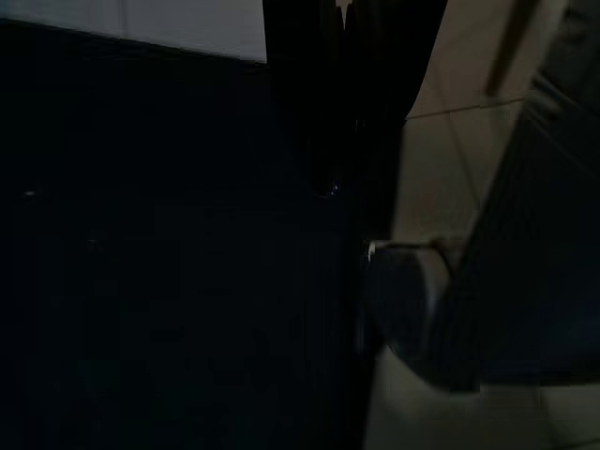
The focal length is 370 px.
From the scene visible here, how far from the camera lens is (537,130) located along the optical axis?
3.65 inches

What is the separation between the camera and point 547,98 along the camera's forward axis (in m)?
0.089

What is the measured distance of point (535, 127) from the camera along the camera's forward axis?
9.3cm

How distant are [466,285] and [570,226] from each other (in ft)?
0.118

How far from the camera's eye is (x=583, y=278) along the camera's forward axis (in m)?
0.103

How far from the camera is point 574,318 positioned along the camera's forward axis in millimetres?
111

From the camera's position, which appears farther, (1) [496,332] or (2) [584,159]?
(1) [496,332]

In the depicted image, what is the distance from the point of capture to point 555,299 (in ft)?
0.357

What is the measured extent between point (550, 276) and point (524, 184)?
0.029 m

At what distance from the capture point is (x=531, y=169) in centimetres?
9.7

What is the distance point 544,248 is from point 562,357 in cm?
4.5

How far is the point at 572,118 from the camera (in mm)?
85

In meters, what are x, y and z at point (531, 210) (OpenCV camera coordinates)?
(0.063, -0.006, 0.100)

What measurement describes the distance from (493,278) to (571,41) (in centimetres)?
6.6

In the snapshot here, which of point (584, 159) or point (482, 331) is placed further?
point (482, 331)

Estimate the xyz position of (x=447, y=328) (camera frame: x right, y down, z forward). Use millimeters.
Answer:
(55, 36, 137)

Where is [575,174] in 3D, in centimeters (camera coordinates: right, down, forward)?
(6.7, -1.4, 8.9)

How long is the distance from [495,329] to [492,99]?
0.920 m

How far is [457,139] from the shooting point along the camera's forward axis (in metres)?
0.837
